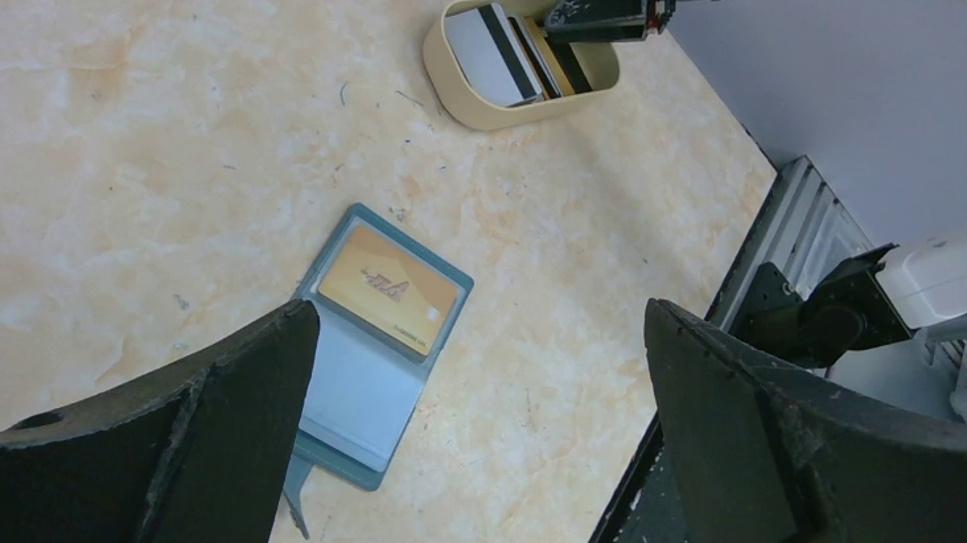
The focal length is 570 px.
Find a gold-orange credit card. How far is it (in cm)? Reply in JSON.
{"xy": [381, 283], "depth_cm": 38.2}
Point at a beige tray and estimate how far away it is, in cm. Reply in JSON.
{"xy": [474, 111], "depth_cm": 44.7}
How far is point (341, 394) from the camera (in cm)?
34.5
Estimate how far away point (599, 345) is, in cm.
47.4
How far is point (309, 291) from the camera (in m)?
0.36
